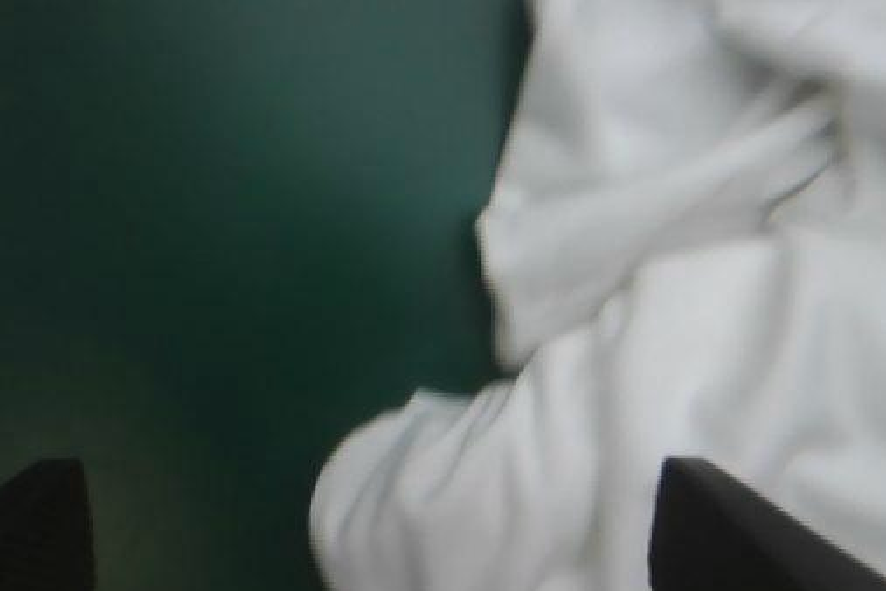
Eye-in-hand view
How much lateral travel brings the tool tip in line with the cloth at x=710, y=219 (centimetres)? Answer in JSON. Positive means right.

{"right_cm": 9.7}

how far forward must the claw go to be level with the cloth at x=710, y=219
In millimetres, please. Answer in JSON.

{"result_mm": 139}

